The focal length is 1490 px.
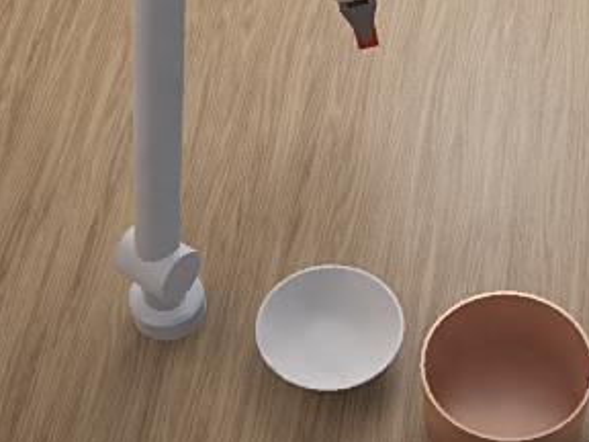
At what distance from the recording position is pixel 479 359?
1537 millimetres

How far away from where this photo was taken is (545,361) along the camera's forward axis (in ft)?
5.02

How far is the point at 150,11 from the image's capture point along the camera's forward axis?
1299 millimetres

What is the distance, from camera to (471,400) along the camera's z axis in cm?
150.9

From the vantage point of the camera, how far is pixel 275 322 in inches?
61.39

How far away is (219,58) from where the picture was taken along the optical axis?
1.82 m
